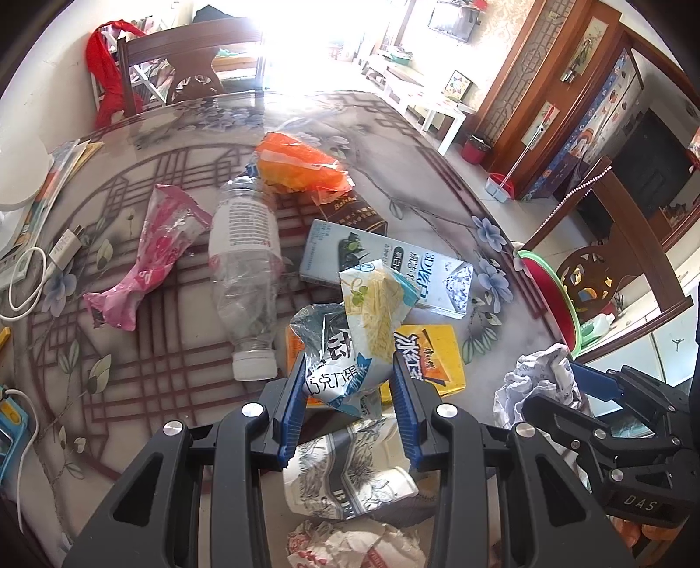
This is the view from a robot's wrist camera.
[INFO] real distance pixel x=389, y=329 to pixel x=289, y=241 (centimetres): 18.1
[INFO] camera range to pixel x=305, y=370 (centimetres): 10.5
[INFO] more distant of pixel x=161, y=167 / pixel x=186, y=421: pixel x=161, y=167
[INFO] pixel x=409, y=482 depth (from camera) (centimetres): 13.3
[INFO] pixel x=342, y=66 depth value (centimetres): 301.8
